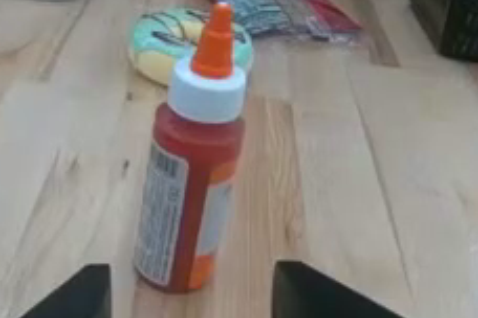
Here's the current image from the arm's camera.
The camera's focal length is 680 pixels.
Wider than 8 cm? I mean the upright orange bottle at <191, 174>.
nope
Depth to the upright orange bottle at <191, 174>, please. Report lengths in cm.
about 25.1 cm
